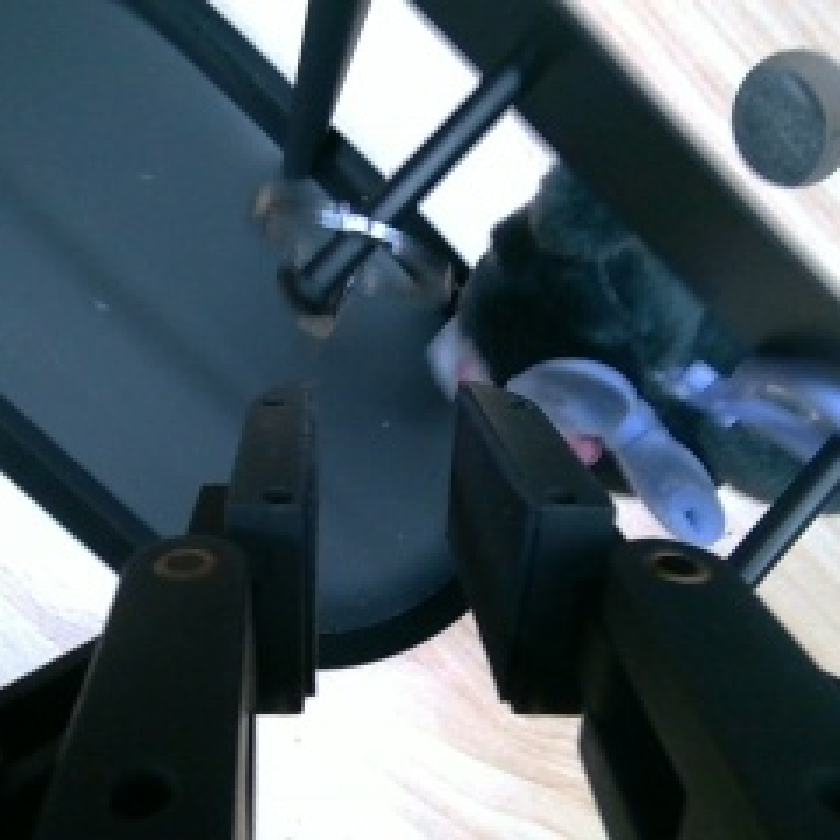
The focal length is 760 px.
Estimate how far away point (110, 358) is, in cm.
27.2
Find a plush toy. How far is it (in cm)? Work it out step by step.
Position in the image: (579, 327)
Edge pixels: (486, 257), (714, 485)
Apparent size = sqrt((714 - 486)^2 + (485 - 257)^2) = 322 px
Actual size: about 6.5 cm
Depth = focal length * actual size / apparent size = 760 * 6.5 / 322 = 15.3 cm
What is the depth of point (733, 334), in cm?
11.1
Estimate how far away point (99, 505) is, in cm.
27.8
